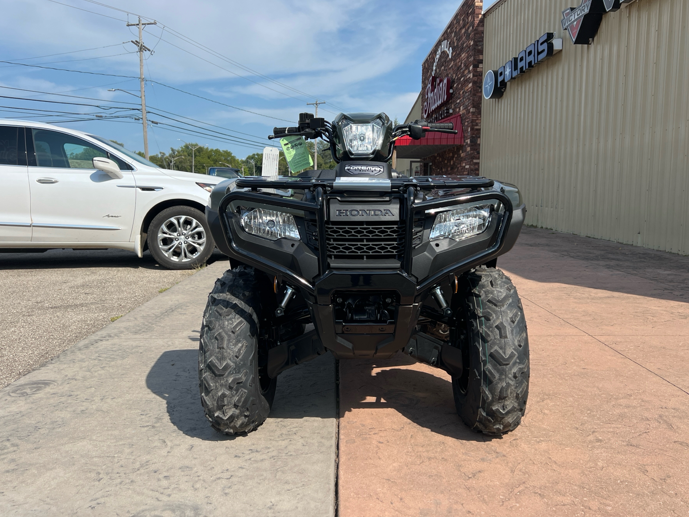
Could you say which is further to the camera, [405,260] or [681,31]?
[681,31]

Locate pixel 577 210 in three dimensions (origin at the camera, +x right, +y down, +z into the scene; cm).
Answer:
(472, -98, 1105)

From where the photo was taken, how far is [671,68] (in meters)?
8.05

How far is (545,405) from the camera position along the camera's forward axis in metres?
2.66

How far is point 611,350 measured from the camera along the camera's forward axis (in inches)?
138

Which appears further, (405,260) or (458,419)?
(458,419)

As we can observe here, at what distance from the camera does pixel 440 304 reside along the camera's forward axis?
2243mm

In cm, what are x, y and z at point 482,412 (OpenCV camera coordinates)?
(56, 63, 224)

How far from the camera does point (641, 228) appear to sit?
8.83 m

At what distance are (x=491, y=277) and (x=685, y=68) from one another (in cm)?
739

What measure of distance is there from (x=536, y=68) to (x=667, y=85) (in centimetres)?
527

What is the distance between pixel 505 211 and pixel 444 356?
67cm

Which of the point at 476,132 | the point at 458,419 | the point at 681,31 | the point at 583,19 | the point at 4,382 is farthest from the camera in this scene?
the point at 476,132

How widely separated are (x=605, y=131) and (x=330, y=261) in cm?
942

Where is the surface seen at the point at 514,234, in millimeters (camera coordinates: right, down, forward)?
(689, -97, 2212)

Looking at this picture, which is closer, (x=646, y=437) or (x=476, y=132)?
(x=646, y=437)

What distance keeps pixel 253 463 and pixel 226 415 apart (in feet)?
0.72

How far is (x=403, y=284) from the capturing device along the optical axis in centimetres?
203

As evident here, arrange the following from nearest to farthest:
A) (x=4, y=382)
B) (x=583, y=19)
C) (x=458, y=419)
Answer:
(x=458, y=419) → (x=4, y=382) → (x=583, y=19)

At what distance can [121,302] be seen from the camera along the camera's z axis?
16.6 ft

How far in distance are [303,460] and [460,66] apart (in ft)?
61.1

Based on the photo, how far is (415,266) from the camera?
205 centimetres

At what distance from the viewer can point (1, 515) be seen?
183 cm
